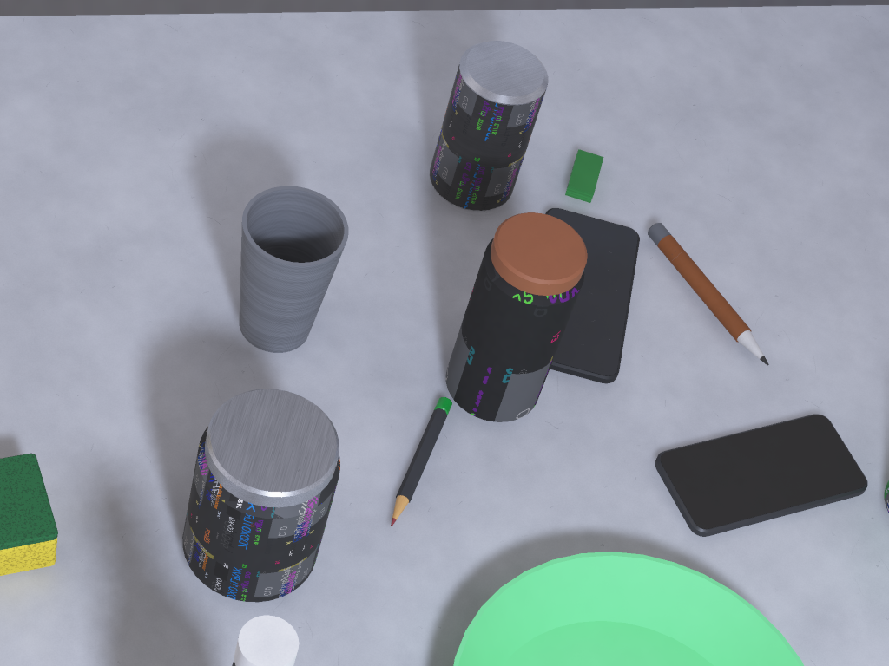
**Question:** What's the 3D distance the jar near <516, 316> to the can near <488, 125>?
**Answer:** Between the jar near <516, 316> and the can near <488, 125>, the distance is 0.2 meters.

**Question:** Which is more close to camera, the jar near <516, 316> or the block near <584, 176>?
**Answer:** In the depth comparison of the jar near <516, 316> and the block near <584, 176>, the closer one is the jar.

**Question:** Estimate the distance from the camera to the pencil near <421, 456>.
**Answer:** The camera sees the pencil near <421, 456> at a depth of 1.4 meters.

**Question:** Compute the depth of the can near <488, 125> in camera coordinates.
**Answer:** The distance from the camera to the can near <488, 125> is 1.4 meters.

